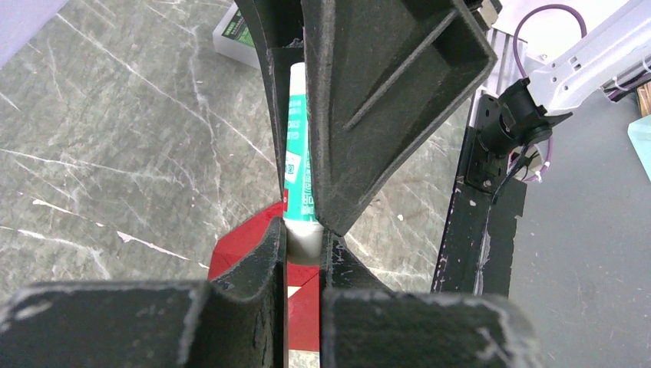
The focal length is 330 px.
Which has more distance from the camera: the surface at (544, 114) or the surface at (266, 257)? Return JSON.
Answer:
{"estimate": "surface at (544, 114)"}
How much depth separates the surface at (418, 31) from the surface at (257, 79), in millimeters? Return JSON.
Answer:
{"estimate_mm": 446}
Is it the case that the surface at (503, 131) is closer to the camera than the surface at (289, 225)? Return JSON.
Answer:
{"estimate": false}
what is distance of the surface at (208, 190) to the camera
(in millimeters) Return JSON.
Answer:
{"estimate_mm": 474}
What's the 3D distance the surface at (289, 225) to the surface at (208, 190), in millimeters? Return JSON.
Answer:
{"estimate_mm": 379}
